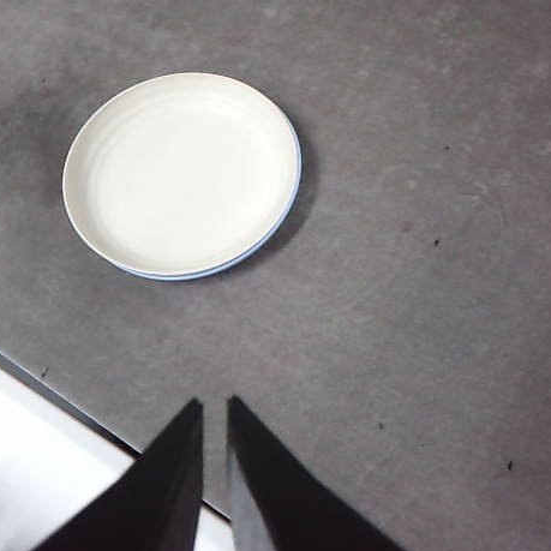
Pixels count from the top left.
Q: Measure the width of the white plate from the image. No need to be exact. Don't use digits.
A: One hundred ninety-seven millimetres
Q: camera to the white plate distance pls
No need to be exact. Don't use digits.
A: Four hundred eighty-eight millimetres
